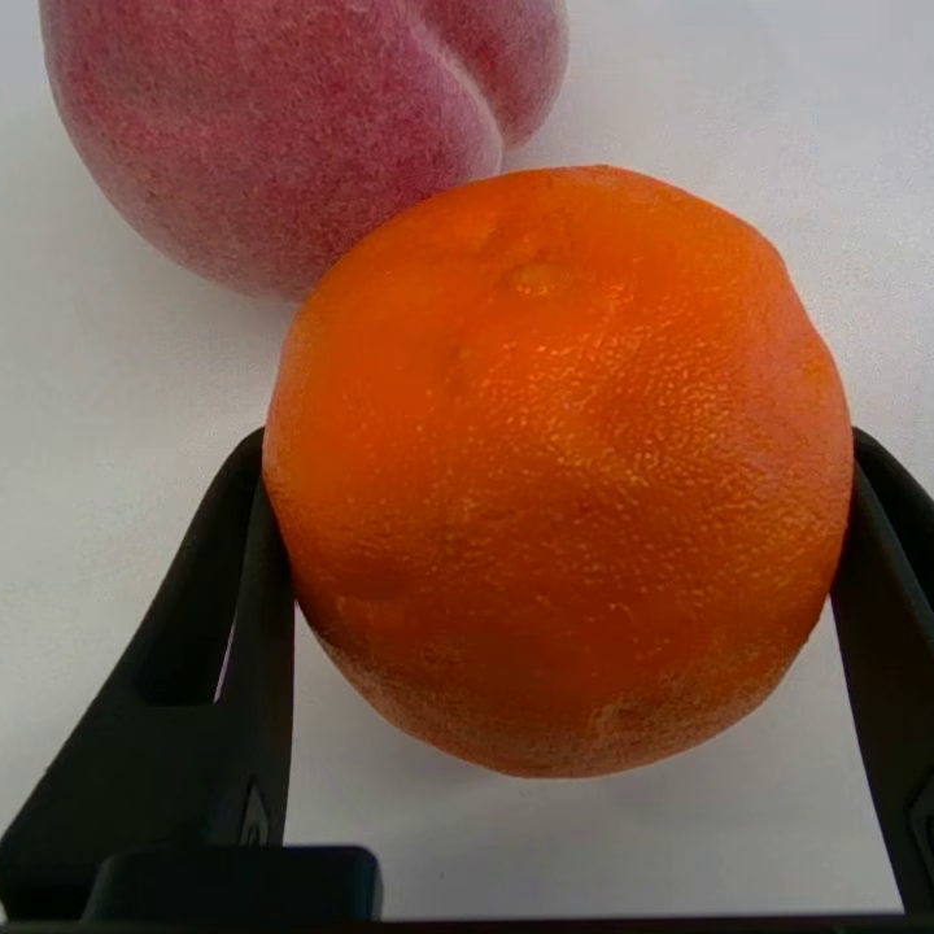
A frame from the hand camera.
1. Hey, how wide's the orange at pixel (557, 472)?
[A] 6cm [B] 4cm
[A] 6cm
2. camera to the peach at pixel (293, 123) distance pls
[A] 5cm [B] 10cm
[B] 10cm
